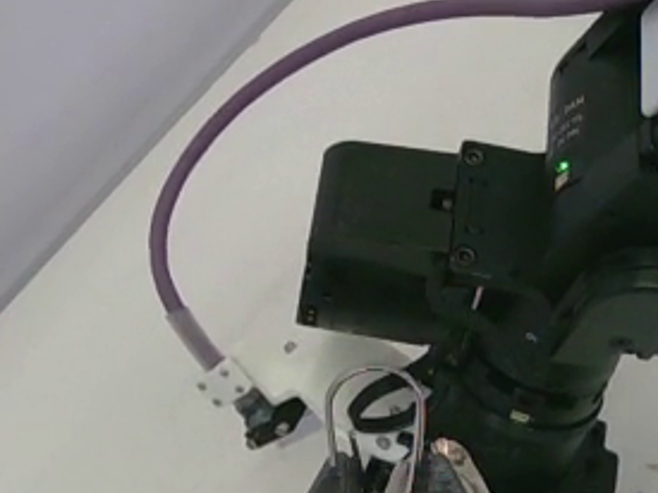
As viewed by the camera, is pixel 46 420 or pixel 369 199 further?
pixel 46 420

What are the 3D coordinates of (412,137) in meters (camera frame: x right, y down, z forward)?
(0.056, -0.071, 0.633)

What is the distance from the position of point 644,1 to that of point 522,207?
0.240ft

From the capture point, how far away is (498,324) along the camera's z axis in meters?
0.30

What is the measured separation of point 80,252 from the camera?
72.8cm

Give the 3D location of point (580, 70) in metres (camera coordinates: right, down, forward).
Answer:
(0.071, -0.049, 0.265)

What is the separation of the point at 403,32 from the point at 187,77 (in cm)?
18.0

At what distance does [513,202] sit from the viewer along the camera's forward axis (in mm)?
294

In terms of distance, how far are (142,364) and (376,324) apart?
355 mm

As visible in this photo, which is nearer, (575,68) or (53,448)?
(575,68)

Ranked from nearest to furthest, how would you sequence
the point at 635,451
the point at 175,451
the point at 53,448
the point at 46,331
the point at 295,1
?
the point at 635,451 → the point at 175,451 → the point at 53,448 → the point at 46,331 → the point at 295,1

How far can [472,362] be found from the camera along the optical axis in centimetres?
32.7

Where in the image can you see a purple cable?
(262, 82)

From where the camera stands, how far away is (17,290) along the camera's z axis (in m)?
0.74

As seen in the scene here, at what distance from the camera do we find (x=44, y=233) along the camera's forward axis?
0.75 m

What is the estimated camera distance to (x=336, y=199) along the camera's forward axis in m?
0.30

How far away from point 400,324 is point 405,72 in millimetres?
382

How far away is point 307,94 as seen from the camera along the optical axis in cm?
70.1
